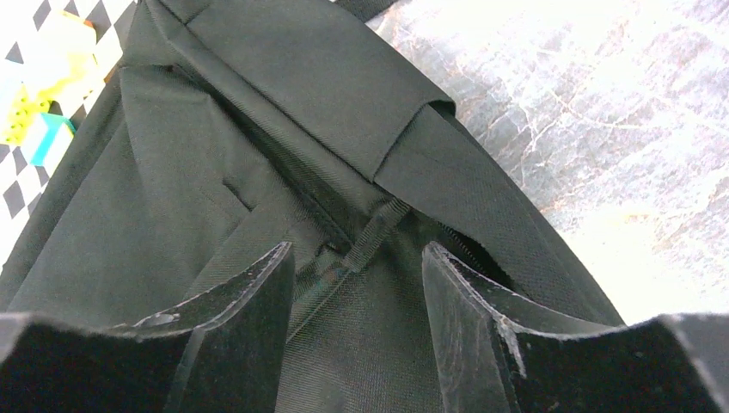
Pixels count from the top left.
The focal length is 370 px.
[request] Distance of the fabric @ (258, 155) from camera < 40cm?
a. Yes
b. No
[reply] a
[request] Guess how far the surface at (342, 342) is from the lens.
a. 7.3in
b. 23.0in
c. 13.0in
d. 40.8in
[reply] a
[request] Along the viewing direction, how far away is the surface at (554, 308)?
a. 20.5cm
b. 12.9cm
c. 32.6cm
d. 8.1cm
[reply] b
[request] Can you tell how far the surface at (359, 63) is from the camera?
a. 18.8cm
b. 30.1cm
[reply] a
